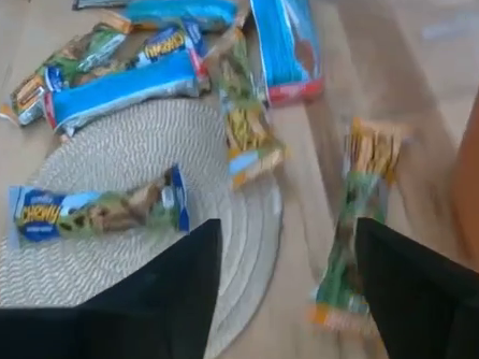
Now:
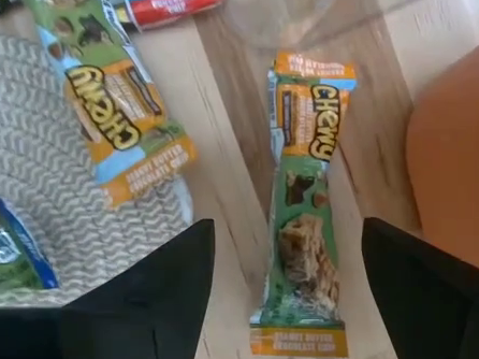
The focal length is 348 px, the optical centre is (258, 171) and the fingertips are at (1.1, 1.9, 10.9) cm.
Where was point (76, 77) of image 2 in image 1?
[231, 111]
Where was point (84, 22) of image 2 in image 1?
[242, 89]
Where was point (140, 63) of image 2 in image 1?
[266, 114]
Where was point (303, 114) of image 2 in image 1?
[365, 147]
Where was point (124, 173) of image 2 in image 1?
[244, 168]
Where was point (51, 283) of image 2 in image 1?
[185, 227]
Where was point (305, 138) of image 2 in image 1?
[364, 161]
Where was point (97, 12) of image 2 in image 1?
[249, 87]
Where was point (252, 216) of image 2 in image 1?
[323, 220]
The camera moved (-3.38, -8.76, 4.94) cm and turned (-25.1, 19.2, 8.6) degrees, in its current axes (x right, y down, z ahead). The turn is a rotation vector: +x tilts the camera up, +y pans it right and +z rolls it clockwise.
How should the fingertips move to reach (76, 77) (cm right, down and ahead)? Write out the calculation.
Same point in image 1: (231, 111)
Lens distortion: small
Without the rotation = (231, 111) rotated by (25.1, -19.2, -8.6) degrees = (58, -73)
Parallax in y = -73 − 77 = -150 px
Pixels from centre = -73 − 171 = -244 px
Depth = (focal length × move down − pixels from centre × move ahead) / parallax = (348 × (-8.76) − (-244) × 4.94) / (-150) = (-3048.48 − (-1205.36)) / (-150) = -1843.12 / (-150) = 12.3 cm
Right of the camera = (x − centre x) × depth / focal length = (76 − 258) × 12.3 / 348 = -6.4 cm
Down from the camera = (y − centre y) × depth / focal length = (77 − 171) × 12.3 / 348 = -3.3 cm
From the fingertips = (right, down, depth) − fingertips = (-6.4, -3.3, 12.3) − (1.1, 1.9, 10.9) = (-7.5, -5.2, 1.4) cm
Between the fingers? no
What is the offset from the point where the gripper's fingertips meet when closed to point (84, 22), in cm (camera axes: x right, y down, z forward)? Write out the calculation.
Same point in image 1: (242, 89)
Lens distortion: small
Without the rotation = (242, 89) rotated by (25.1, -19.2, -8.6) degrees = (65, -109)
Parallax in y = -109 − 22 = -131 px
Pixels from centre = -109 − 171 = -280 px
Depth = (focal length × move down − pixels from centre × move ahead) / parallax = (348 × (-8.76) − (-280) × 4.94) / (-131) = (-3048.48 − (-1383.2)) / (-131) = -1665.28 / (-131) = 12.7 cm
Right of the camera ≈ -6.5 cm
Down from the camera ≈ -5.5 cm
From the fingertips = (right, down, depth) − fingertips = (-6.5, -5.5, 12.7) − (1.1, 1.9, 10.9) = (-7.6, -7.4, 1.8) cm
Between the fingers? no
